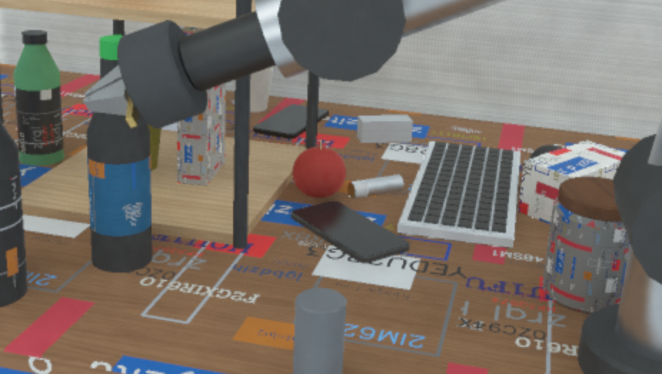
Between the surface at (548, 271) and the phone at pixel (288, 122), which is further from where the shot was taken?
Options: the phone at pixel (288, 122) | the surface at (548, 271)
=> the phone at pixel (288, 122)
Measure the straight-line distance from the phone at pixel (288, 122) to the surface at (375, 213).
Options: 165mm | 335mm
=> 335mm
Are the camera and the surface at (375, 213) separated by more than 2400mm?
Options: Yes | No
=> No
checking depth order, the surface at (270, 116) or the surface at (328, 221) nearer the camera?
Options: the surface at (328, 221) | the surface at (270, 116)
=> the surface at (328, 221)
